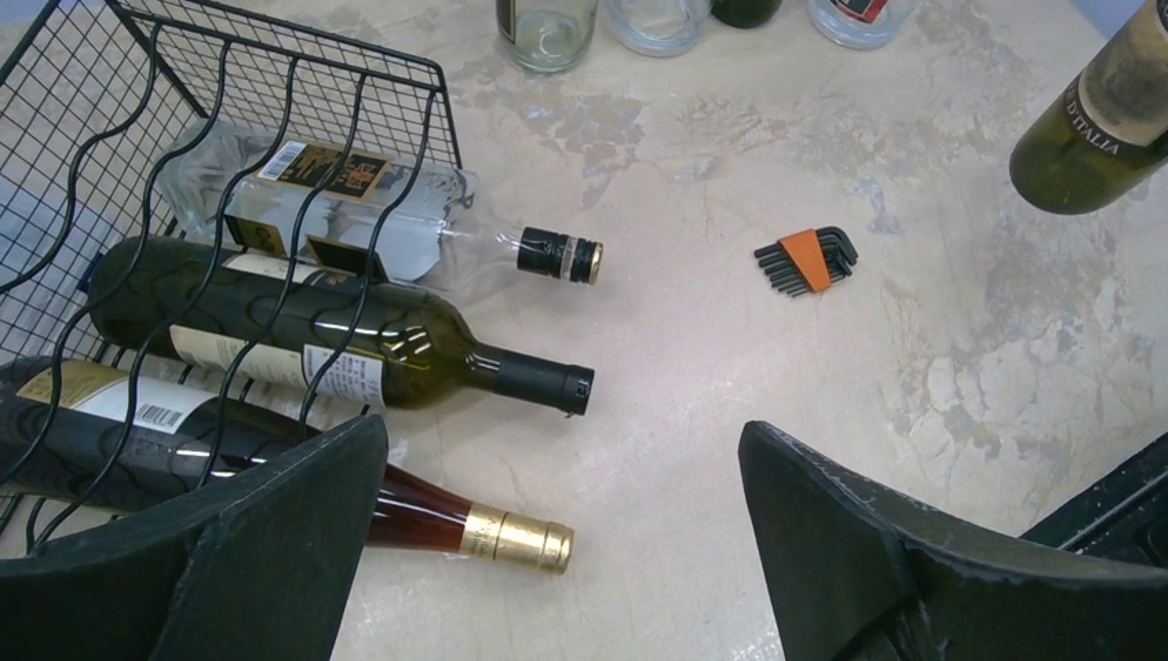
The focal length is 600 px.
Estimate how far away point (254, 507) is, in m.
0.090
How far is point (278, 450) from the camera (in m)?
0.323
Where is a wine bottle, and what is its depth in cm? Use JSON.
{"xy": [1092, 148], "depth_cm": 35.7}
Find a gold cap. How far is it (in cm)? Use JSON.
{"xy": [508, 537], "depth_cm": 33.7}
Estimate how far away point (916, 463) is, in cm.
42.9
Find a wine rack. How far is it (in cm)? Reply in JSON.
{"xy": [123, 68], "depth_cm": 46.8}
